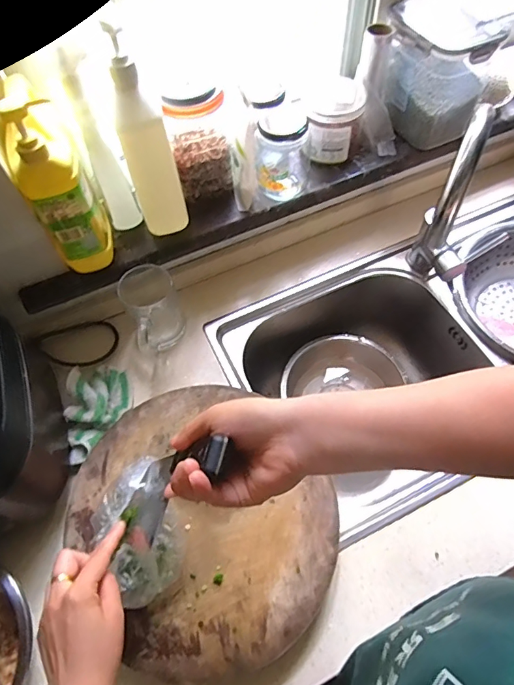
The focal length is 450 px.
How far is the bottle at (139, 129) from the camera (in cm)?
61.4
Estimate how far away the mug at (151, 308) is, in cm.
69.3
